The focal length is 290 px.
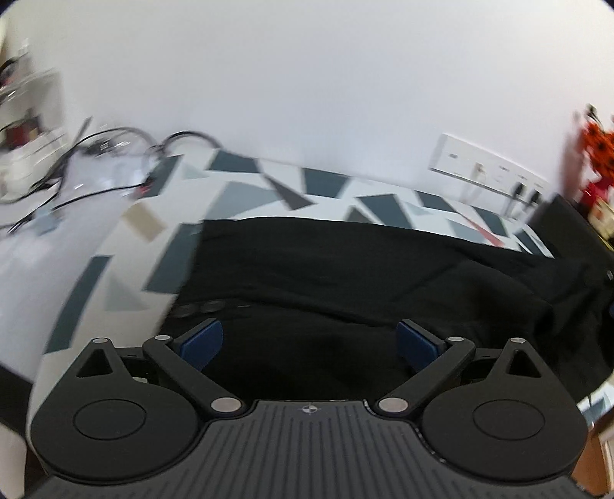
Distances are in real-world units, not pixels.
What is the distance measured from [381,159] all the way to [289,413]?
1.998 feet

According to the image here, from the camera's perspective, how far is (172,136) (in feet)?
1.684

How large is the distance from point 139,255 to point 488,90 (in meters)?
0.733

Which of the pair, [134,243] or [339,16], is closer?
[134,243]

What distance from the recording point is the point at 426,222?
536mm

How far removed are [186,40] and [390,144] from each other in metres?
0.476

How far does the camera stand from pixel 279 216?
434 mm

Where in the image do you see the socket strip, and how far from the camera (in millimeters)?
[487, 168], 605 millimeters

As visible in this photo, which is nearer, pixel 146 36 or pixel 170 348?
pixel 170 348

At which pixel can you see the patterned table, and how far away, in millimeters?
(115, 269), 282 millimeters

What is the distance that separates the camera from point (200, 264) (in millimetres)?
304

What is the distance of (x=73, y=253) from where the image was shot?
0.267 metres

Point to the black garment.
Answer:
(364, 269)

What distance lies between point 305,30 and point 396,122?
265mm

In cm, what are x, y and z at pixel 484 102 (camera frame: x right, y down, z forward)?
(39.4, -34.6, 49.3)

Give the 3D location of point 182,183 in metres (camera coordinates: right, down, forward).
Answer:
(-0.223, -0.124, 0.452)

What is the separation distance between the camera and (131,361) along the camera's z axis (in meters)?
0.079

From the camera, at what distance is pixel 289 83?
479 mm

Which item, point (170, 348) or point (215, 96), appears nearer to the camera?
point (170, 348)

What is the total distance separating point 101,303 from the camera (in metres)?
0.244
